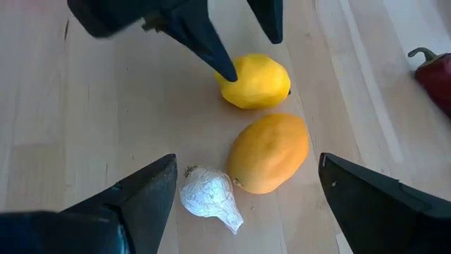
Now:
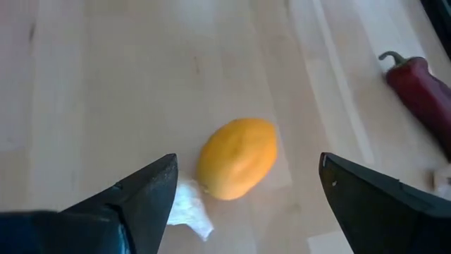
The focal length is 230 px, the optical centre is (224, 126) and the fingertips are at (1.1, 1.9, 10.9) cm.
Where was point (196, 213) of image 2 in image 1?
[228, 206]
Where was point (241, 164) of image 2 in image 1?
[273, 159]
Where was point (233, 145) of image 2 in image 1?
[266, 140]
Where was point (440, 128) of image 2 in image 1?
out of view
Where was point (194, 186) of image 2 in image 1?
[227, 180]
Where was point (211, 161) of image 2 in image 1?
[244, 156]
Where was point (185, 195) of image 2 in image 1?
[219, 188]
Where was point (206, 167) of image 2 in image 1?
[239, 162]
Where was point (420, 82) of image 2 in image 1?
out of view
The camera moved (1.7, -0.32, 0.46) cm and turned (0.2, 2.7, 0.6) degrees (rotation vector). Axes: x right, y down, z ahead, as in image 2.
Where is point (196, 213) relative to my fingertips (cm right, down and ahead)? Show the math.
Match in image 1: (228, 206)
Lens distortion: small
Corrected for the turn = (228, 206) rotated by (-0.2, -2.7, -0.6) degrees = (218, 207)
Disparity in x = 218 − 196 = 22 px
Pixels from centre = 218 − 224 = -6 px
Depth = (focal length × move right − pixels from centre × move ahead) ÷ disparity = (230 × 1.7 − (-6) × 0.46) ÷ 22 = (391 − (-2.76)) ÷ 22 = 393.76 ÷ 22 = 17.9 cm
Right of the camera = (x − centre x) × depth ÷ focal length = (196 − 224) × 17.9 ÷ 230 = -2.2 cm
Down from the camera = (y − centre y) × depth ÷ focal length = (213 − 126) × 17.9 ÷ 230 = 6.8 cm
From the fingertips = (right, down, depth) − fingertips = (-2.2, 6.8, 17.9) − (1.1, 1.9, 10.9) = (-3.3, 4.9, 7.0) cm
Would closing now pinch that exact spot? no
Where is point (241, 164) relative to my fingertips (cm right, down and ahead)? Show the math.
Match in image 1: (273, 159)
Lens distortion: small
Corrected for the turn = (273, 159) rotated by (-0.2, -2.7, -0.6) degrees = (262, 159)
Disparity in x = 262 − 241 = 21 px
Pixels from centre = 262 − 224 = 38 px
Depth = (focal length × move right − pixels from centre × move ahead) ÷ disparity = (230 × 1.7 − 38 × 0.46) ÷ 21 = (391 − 17.48) ÷ 21 = 373.52 ÷ 21 = 17.8 cm
Right of the camera = (x − centre x) × depth ÷ focal length = (241 − 224) × 17.8 ÷ 230 = 1.3 cm
Down from the camera = (y − centre y) × depth ÷ focal length = (164 − 126) × 17.8 ÷ 230 = 2.9 cm
From the fingertips = (right, down, depth) − fingertips = (1.3, 2.9, 17.8) − (1.1, 1.9, 10.9) = (0.2, 1.0, 6.9) cm
Would closing now pinch that exact spot? no
